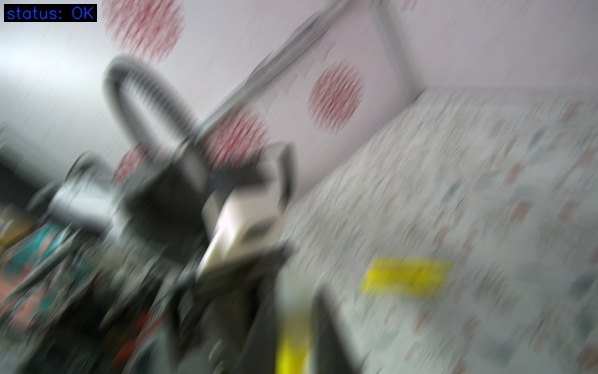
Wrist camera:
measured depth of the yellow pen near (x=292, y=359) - 5.9 cm
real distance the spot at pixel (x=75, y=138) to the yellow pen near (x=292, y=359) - 84.7 cm
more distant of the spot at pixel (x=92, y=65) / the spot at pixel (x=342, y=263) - The spot at pixel (x=92, y=65)
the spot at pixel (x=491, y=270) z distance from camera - 28.0 cm
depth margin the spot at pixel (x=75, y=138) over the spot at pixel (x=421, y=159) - 9.5 cm
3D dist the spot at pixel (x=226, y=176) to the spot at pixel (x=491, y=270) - 35.9 cm
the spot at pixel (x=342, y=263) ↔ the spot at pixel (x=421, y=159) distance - 29.9 cm
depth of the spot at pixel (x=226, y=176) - 12.3 cm
